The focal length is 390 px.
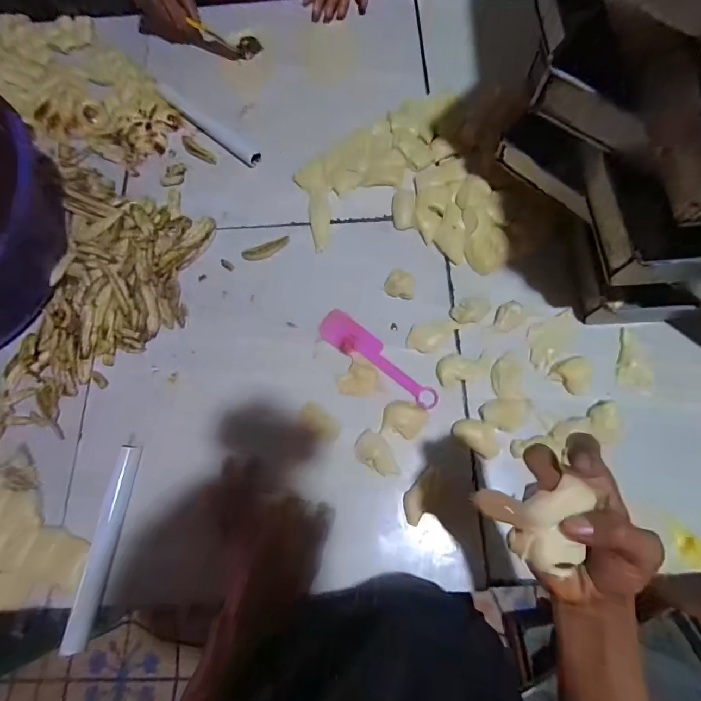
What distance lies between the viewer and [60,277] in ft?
1.820

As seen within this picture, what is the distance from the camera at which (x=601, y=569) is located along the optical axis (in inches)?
10.07

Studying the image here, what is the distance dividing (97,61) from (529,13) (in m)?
0.703

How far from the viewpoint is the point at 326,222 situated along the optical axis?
1.948 feet

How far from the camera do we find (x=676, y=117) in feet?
1.045

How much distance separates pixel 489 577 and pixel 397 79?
2.894 ft

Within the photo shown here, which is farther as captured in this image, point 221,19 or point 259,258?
point 221,19

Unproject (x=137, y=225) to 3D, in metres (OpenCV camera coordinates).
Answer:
(-0.302, -0.177, 0.560)

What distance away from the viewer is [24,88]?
661 mm

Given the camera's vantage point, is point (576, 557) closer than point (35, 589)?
Yes

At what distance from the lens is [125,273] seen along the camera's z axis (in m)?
0.548

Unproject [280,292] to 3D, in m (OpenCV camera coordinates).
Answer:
(-0.099, -0.083, 0.562)

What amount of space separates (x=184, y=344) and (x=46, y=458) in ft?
0.709

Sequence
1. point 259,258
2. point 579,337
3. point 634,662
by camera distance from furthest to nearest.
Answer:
point 259,258, point 579,337, point 634,662

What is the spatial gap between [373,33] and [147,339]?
27.75 inches

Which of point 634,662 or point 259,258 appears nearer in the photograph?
point 634,662

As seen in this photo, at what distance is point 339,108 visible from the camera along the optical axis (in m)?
0.797

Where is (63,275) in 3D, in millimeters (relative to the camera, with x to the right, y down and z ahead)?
(-402, -105, 556)

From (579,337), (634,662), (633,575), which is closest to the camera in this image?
(633,575)

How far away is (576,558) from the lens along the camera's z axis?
0.247 metres

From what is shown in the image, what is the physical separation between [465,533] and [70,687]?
1487mm

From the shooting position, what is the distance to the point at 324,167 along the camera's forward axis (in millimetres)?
612

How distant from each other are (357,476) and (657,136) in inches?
17.64
